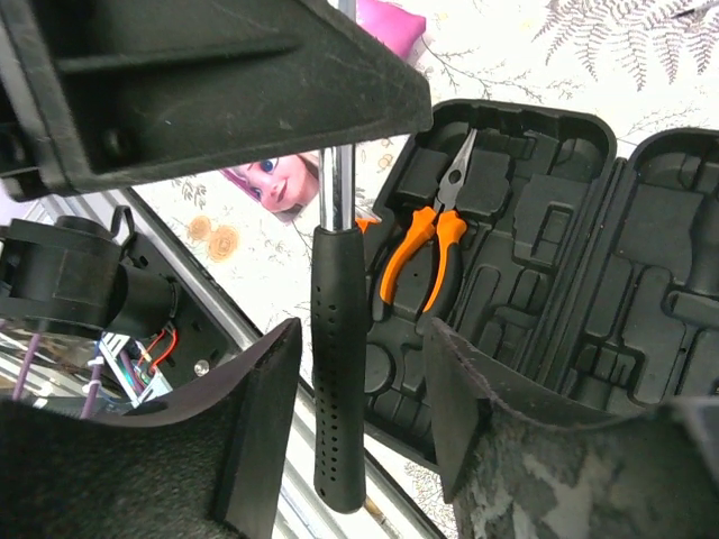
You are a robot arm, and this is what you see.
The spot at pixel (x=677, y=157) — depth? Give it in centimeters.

27.9 centimeters or so.

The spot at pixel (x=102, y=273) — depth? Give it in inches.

About 13.0 inches.

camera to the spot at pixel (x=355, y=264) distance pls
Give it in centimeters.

That's 12.7 centimeters.

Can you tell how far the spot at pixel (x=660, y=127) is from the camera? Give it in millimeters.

That's 303 millimeters.

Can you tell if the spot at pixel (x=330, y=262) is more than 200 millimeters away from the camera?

nope

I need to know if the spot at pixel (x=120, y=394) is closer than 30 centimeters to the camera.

nope

